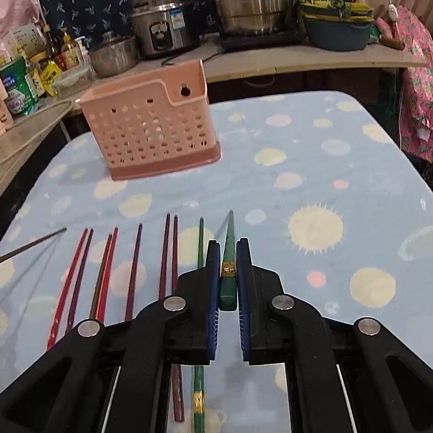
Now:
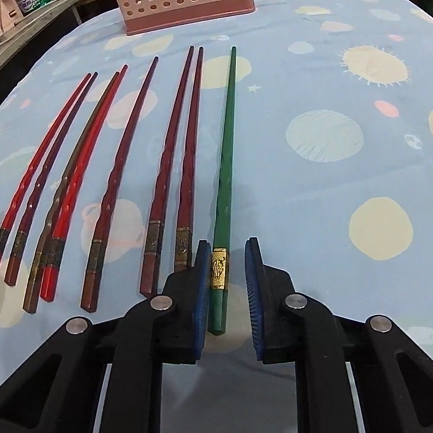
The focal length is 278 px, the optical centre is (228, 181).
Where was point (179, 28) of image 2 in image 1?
[156, 182]
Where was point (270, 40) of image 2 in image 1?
[231, 207]
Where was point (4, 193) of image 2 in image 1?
[36, 333]
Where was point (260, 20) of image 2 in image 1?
[223, 177]
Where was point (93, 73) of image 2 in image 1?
[89, 230]
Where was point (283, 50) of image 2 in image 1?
[241, 221]
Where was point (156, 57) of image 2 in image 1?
[140, 224]
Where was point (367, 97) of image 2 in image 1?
[302, 269]
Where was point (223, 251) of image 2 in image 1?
[200, 393]
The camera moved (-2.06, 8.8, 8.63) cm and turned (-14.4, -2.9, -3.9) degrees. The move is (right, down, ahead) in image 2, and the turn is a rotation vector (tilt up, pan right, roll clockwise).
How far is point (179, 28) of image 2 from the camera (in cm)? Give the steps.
Match in image 1: (156, 182)
Lens distortion: too large to triangulate
Depth by eye ≈ 30.6 cm
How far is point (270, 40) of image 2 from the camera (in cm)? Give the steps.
Match in image 1: (231, 207)
Lens distortion: too large to triangulate
Depth by eye ≈ 24.9 cm
